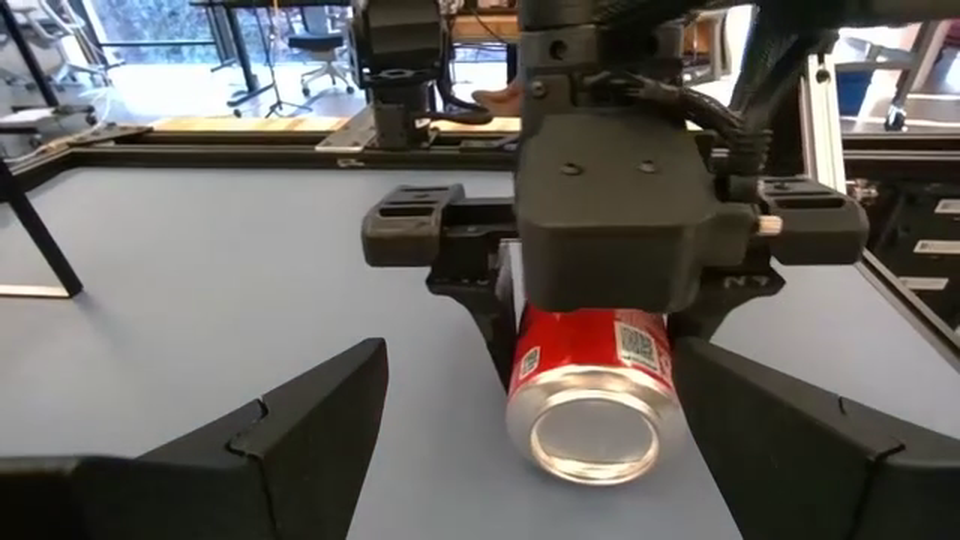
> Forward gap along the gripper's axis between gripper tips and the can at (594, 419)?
I'd say 4.8 centimetres.
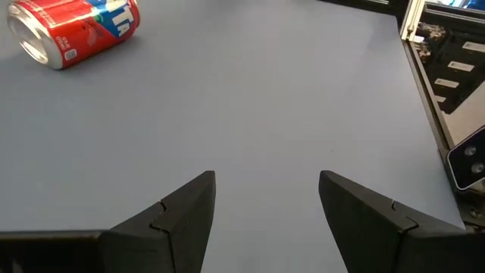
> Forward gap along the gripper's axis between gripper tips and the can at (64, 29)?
I'd say 18.2 centimetres.
